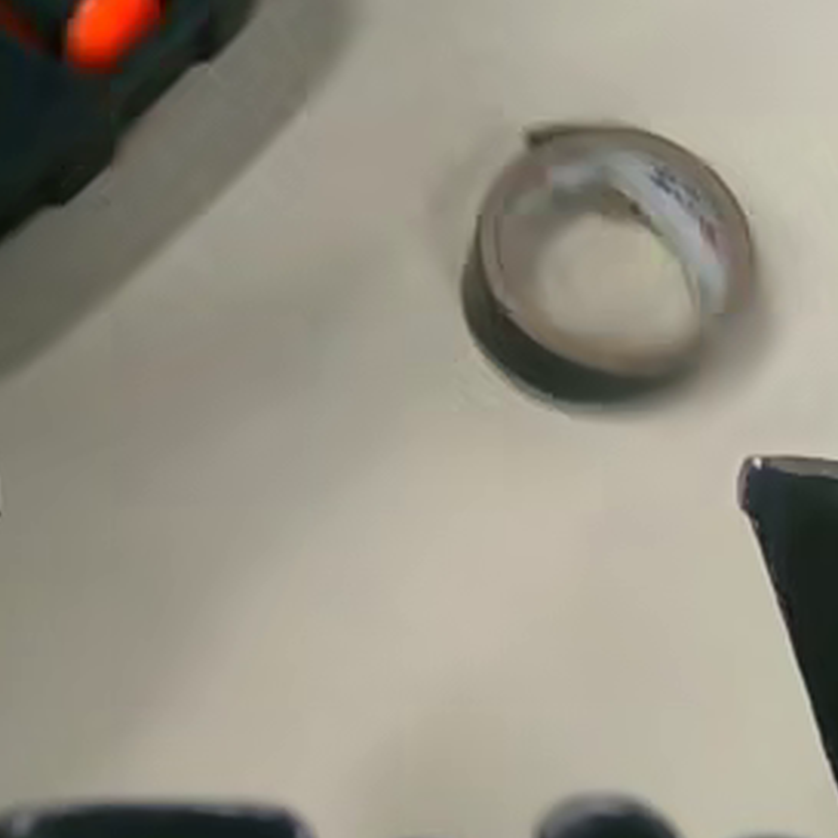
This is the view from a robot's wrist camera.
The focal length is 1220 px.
<question>how wide would u say the tape roll at pixel 575,176 is
Tell me briefly.</question>
<answer>The tape roll at pixel 575,176 has a width of 5.0 cm.</answer>
